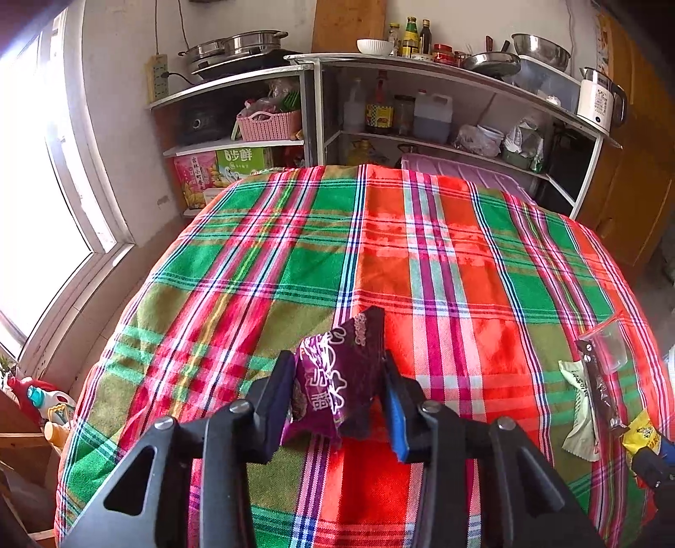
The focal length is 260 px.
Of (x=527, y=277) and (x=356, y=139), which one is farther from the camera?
(x=356, y=139)

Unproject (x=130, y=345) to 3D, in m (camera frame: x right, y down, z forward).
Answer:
(-0.141, 0.038, 0.136)

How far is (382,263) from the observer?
0.20m

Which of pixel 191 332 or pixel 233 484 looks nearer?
pixel 233 484

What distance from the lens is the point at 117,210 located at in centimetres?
73.8

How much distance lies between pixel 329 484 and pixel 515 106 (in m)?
1.38

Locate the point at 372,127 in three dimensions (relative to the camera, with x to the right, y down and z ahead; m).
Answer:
(0.160, -0.665, 0.906)

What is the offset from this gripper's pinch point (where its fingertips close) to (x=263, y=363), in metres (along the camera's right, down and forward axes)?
(-0.039, 0.006, 0.007)

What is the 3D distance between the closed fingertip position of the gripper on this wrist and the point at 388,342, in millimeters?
37

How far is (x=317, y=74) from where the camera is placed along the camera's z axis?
580 millimetres

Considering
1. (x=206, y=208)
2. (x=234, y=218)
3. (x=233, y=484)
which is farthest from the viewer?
(x=206, y=208)

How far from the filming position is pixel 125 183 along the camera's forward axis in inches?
28.56

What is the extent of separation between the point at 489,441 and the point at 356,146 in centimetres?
118.0

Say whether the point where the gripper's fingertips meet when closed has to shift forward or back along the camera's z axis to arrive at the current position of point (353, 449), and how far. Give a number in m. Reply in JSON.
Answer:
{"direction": "back", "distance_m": 0.024}

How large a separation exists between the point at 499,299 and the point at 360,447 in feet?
0.48

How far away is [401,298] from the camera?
171 mm

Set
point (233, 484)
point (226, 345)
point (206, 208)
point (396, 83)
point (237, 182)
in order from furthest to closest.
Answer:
point (396, 83), point (237, 182), point (206, 208), point (226, 345), point (233, 484)

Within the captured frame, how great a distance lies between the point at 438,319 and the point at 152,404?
0.18 m

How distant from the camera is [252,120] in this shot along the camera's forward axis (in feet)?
2.29

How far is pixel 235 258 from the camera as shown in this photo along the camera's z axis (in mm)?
201

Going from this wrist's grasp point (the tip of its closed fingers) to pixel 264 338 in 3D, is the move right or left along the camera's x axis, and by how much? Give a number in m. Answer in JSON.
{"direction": "left", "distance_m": 0.041}

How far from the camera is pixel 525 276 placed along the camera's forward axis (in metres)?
0.19

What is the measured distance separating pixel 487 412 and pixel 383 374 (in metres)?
0.07

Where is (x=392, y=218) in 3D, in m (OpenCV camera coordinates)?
(0.055, -0.067, 0.235)

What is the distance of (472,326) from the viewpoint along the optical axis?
0.15 meters

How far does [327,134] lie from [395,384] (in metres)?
0.90

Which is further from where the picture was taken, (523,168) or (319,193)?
(523,168)
